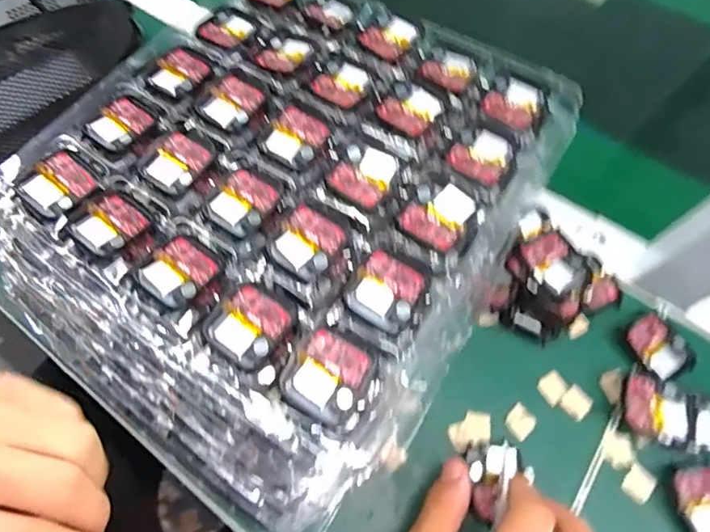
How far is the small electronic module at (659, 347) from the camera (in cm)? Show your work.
Edges: (632, 321), (681, 375)
Physical span: about 5.0 cm
Span in the image = sqrt((681 - 632)^2 + (375 - 321)^2) = 73 px
Focal length: about 510 px
Depth = focal length * physical span / span in the image = 510 * 5.0 / 73 = 34.9 cm
